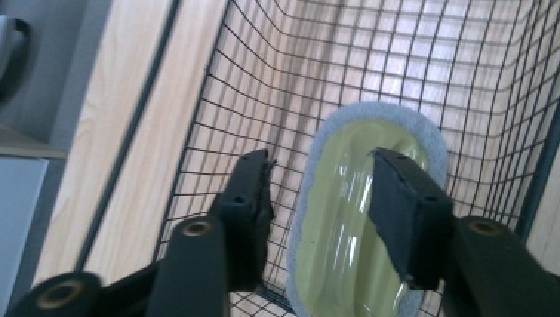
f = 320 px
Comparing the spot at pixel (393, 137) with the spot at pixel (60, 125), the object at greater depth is the spot at pixel (60, 125).
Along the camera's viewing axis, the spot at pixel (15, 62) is 145.7 cm out.
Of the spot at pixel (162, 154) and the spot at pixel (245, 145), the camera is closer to the spot at pixel (245, 145).
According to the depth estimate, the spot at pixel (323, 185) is 17.6 cm from the camera.
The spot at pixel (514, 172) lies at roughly 16.9 cm from the camera.
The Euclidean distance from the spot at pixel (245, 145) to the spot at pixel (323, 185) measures 8.2 cm.
